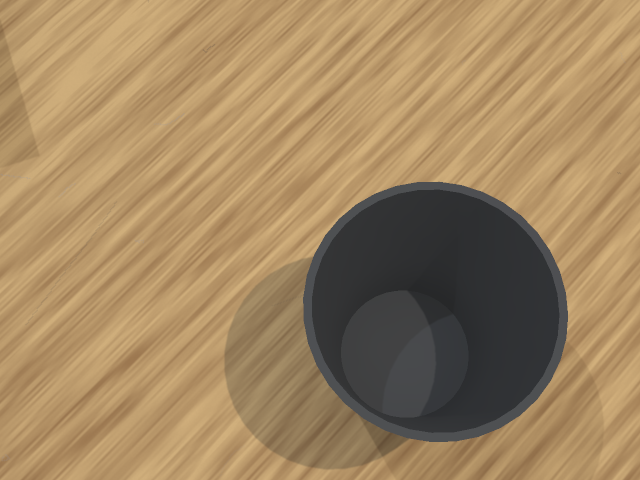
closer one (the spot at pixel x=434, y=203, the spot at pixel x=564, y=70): The spot at pixel x=434, y=203.
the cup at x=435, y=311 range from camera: 410 mm.
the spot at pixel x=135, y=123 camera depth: 438 mm.
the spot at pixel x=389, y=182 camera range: 432 mm.
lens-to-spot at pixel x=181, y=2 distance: 457 mm.
